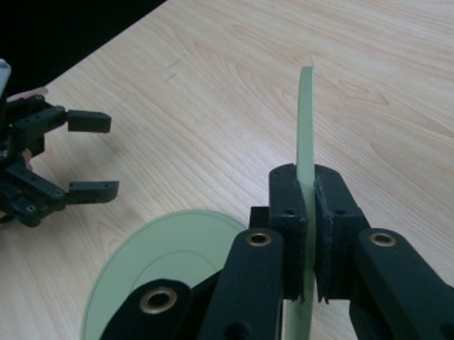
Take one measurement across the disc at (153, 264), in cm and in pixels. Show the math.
Actual size ~ 14.0 cm
Endpoints: (88, 300), (235, 219)
Size in pixels = sqrt((235 - 88)**2 + (300 - 219)**2) = 168 px
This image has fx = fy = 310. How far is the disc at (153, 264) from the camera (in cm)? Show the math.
Distance from the camera = focal length * actual size / size in pixels = 310 * 14.0 / 168 = 25.8 cm
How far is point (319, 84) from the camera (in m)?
0.341
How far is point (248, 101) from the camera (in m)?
0.349
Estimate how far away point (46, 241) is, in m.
0.311
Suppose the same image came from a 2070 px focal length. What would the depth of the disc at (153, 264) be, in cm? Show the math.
Distance from the camera = focal length * actual size / size in pixels = 2070 * 14.0 / 168 = 172.5 cm
